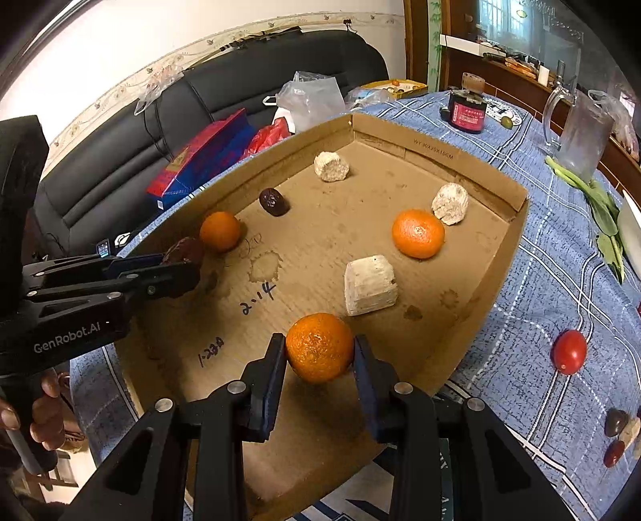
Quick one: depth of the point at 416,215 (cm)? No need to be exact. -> Its depth is about 14 centimeters.
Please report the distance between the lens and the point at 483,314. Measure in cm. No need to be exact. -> Estimated at 10 centimeters.
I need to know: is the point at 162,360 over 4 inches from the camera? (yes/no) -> yes
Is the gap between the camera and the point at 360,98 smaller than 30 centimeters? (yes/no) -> no
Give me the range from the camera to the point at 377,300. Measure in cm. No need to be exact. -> It's 13 centimeters away.
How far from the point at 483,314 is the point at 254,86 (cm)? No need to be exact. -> My estimate is 104 centimeters.
